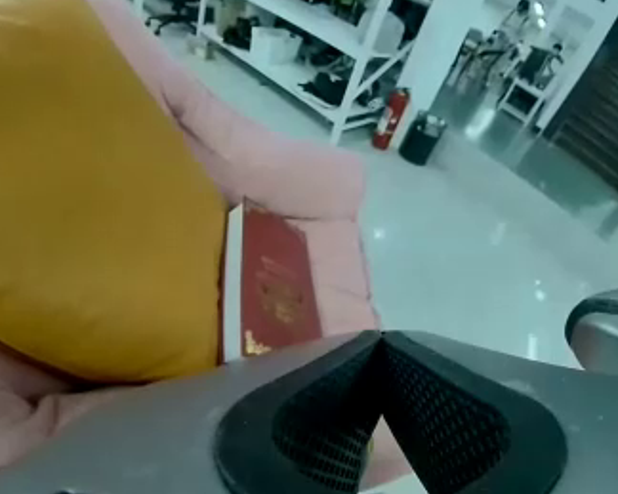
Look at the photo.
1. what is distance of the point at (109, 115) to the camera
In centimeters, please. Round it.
27 centimeters
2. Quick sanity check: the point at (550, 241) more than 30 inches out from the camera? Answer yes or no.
Yes
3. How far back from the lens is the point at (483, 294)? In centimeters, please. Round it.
128 centimeters
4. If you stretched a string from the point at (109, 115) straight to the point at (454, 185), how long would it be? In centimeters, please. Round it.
192 centimeters
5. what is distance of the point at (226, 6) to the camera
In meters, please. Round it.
1.92 meters
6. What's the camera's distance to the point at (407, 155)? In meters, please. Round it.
1.80 meters
